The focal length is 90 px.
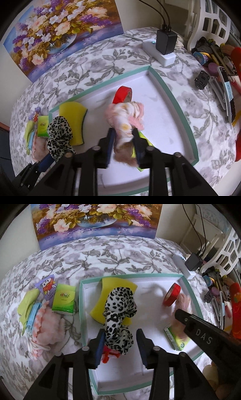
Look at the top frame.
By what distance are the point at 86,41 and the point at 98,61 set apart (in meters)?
0.172

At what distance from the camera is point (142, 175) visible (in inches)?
5.49

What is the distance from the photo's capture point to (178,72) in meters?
0.213

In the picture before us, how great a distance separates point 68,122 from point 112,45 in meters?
0.307

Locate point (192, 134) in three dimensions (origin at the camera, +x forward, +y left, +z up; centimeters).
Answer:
(12.7, -12.7, -5.1)

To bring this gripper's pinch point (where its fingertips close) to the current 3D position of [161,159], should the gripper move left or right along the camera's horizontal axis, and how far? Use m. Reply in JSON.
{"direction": "right", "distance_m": 0.031}

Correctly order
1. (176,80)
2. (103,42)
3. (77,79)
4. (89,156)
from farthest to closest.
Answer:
(103,42), (77,79), (176,80), (89,156)

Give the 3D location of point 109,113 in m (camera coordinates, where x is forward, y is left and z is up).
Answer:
(0.125, 0.017, -0.010)

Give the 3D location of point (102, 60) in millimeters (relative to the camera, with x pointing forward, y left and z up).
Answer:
(271, 66, 147)

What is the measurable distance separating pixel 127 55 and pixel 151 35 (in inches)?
7.30

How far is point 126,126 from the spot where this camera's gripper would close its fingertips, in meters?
0.022

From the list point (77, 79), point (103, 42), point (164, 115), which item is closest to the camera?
point (164, 115)

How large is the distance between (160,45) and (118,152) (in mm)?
257

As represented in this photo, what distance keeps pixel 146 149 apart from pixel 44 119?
279mm

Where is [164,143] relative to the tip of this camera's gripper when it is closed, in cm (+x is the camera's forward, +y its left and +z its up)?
(2.7, -8.1, -3.6)

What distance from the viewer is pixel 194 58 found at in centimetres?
22.4

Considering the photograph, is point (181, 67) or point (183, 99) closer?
point (183, 99)

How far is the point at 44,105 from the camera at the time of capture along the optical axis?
25.5 cm

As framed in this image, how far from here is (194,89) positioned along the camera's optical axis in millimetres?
186

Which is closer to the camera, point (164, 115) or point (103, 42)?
point (164, 115)

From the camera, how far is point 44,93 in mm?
271

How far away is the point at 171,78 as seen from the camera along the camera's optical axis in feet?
0.685

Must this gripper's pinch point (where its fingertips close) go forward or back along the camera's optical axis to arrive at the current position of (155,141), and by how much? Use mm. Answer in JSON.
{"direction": "forward", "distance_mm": 32}

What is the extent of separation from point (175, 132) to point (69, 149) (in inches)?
8.22

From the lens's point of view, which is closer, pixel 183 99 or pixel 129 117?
pixel 129 117

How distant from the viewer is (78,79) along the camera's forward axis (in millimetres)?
261

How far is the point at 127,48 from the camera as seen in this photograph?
0.880 ft
